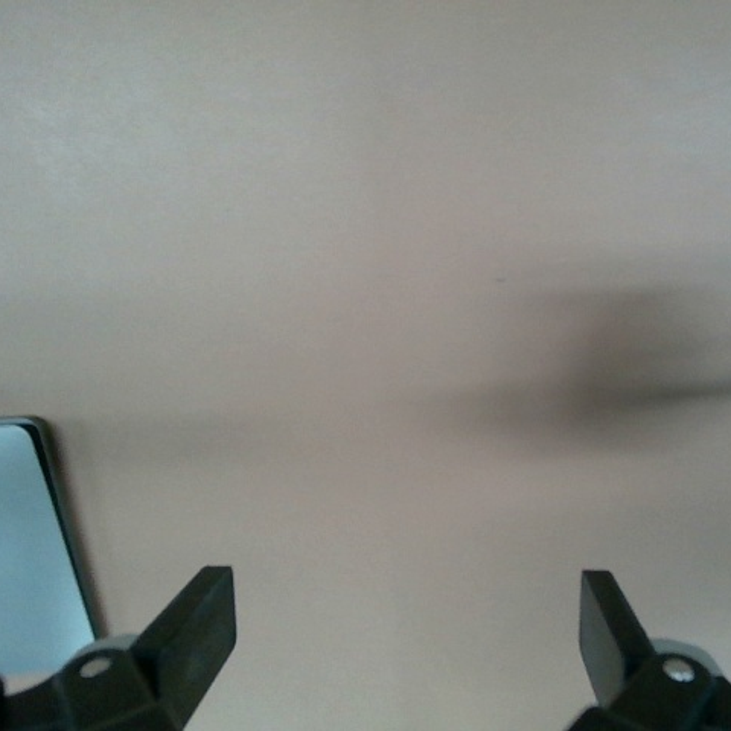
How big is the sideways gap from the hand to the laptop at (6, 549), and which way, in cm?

From here, 31.5 cm to the left.

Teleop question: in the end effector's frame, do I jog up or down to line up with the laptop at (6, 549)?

Go down.

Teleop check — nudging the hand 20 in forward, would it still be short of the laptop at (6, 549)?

no

